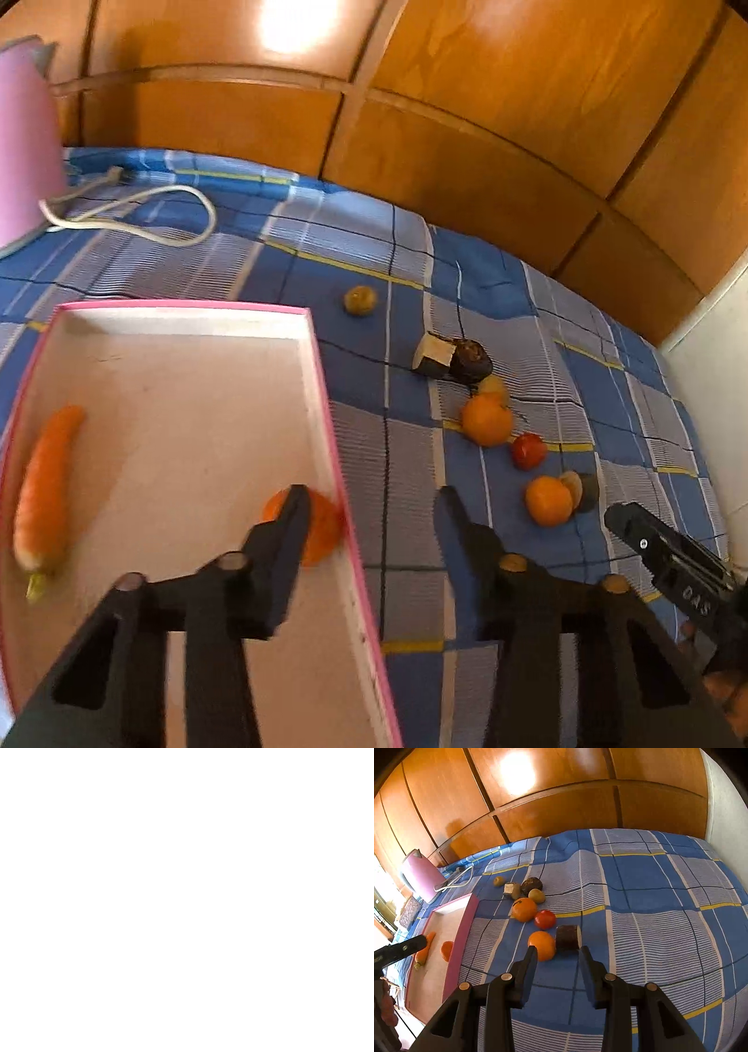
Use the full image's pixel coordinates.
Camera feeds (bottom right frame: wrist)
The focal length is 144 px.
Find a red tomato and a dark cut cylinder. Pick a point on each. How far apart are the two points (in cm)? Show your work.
Red tomato: at (545, 919), depth ≈ 20.1 cm
Dark cut cylinder: at (568, 937), depth ≈ 15.8 cm
Offset across the image ≈ 3.4 cm
Depth offset = 20.1 - 15.8 = 4.3 cm
Total distance = sqrt(offset across the image^2 + depth offset^2) = sqrt(3.4^2 + 4.3^2) = 5.5 cm
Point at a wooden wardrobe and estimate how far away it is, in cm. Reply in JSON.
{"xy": [561, 795], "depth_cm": 31.6}
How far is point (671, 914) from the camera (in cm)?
16.3
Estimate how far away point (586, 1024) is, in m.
0.113
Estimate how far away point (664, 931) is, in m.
0.153
